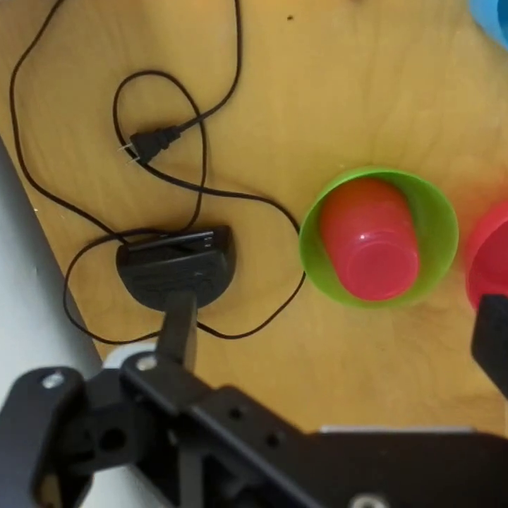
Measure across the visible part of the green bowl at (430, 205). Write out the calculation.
True span ≈ 12.1 cm
Edges: (304, 220), (453, 258)
Span in pixels = √((453 − 304)² + (258 − 220)²) = 154 px
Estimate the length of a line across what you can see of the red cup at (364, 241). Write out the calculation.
True span ≈ 6.5 cm
Edges: (327, 254), (413, 225)
Span in pixels = √((413 − 327)² + (254 − 225)²) = 91 px
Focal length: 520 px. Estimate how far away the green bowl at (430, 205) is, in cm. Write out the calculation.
Distance = focal length × true span ÷ span in pixels = 520 × 12.1 ÷ 154 = 40.9 cm
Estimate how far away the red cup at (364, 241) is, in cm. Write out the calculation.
Distance = focal length × true span ÷ span in pixels = 520 × 6.5 ÷ 91 = 37.1 cm
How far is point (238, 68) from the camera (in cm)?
38.6
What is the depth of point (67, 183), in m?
0.442
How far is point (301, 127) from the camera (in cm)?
40.5
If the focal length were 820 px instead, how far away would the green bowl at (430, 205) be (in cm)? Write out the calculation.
Distance = focal length × true span ÷ span in pixels = 820 × 12.1 ÷ 154 = 64.4 cm
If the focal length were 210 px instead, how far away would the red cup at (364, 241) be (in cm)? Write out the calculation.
Distance = focal length × true span ÷ span in pixels = 210 × 6.5 ÷ 91 = 15.0 cm
